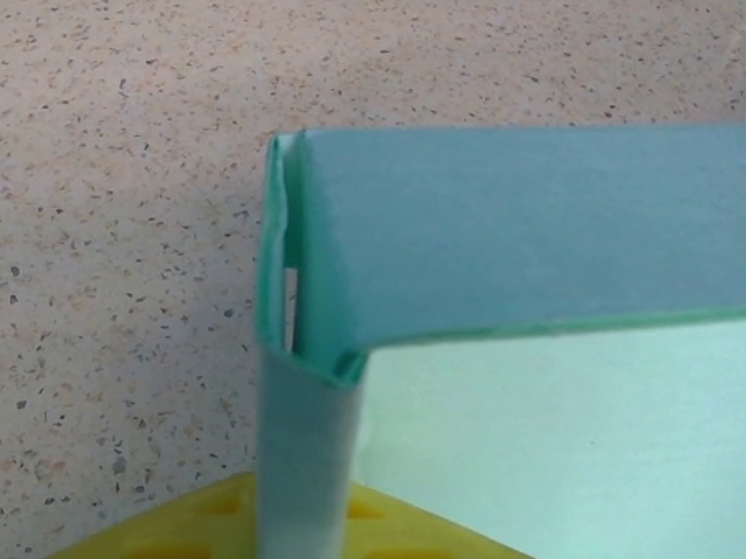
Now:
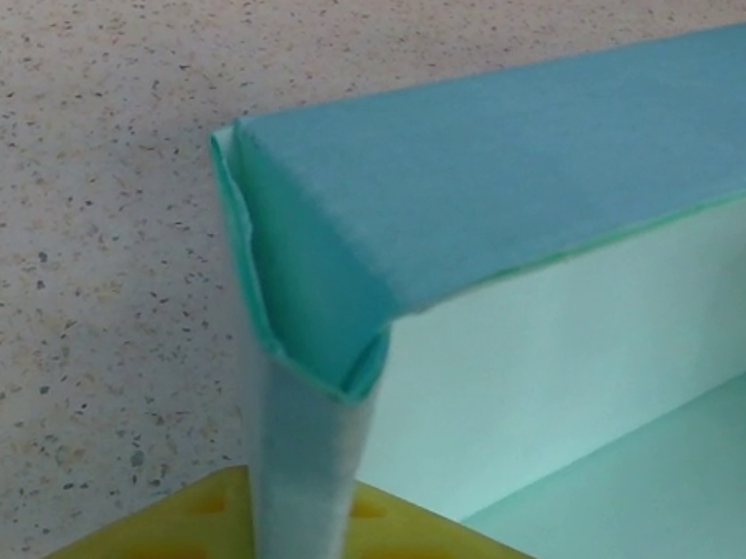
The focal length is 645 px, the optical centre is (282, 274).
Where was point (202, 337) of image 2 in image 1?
[181, 332]
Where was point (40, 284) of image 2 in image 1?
[13, 298]
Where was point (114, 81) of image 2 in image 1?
[80, 87]
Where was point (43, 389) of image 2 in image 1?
[20, 404]
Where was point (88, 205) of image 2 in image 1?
[58, 213]
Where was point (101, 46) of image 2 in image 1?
[65, 55]
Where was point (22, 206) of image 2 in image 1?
out of view
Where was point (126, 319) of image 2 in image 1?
[101, 323]
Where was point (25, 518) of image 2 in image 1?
[6, 538]
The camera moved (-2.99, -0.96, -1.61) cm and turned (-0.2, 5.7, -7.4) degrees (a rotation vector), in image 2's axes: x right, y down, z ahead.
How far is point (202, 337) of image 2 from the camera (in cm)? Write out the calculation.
In image 1: (181, 332)
Lens distortion: small
Without the rotation = (181, 332) rotated by (0.2, -5.7, 7.4) degrees = (108, 313)
Disparity in x = 108 − 202 = -94 px
Pixels from centre = 108 − 282 = -174 px
Depth = (focal length × move right − pixels from centre × move ahead) ÷ disparity = (645 × (-2.99) − (-174) × (-1.61)) ÷ (-94) = (-1928.55 − 280.14) ÷ (-94) = -2208.69 ÷ (-94) = 23.5 cm
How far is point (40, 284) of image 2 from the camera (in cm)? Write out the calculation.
In image 1: (13, 298)
Lens distortion: small
Without the rotation = (13, 298) rotated by (0.2, -5.7, 7.4) degrees = (-66, 256)
Disparity in x = -66 − 40 = -106 px
Pixels from centre = -66 − 282 = -348 px
Depth = (focal length × move right − pixels from centre × move ahead) ÷ disparity = (645 × (-2.99) − (-348) × (-1.61)) ÷ (-106) = (-1928.55 − 560.28) ÷ (-106) = -2488.83 ÷ (-106) = 23.5 cm
